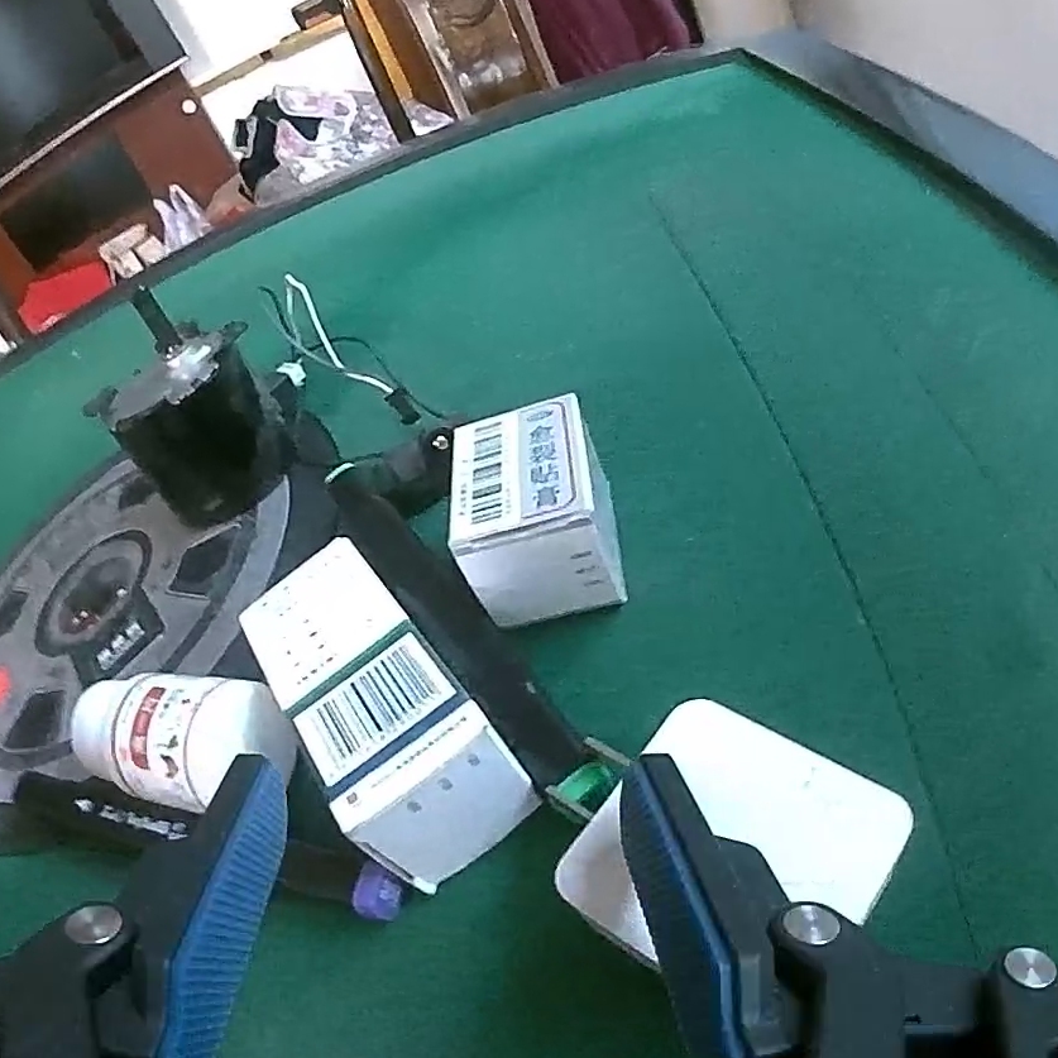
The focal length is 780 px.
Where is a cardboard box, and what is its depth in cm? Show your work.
Location: (413, 767)
Edges: (315, 767), (446, 669)
Size in the image = √((446 - 315)² + (767 - 669)²) = 164 px
Actual size ≈ 3.3 cm
Depth = focal length · actual size / size in the image = 780 · 3.3 / 164 = 15.7 cm
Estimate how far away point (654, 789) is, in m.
0.105
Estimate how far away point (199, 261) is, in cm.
58.1
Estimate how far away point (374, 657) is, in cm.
16.6
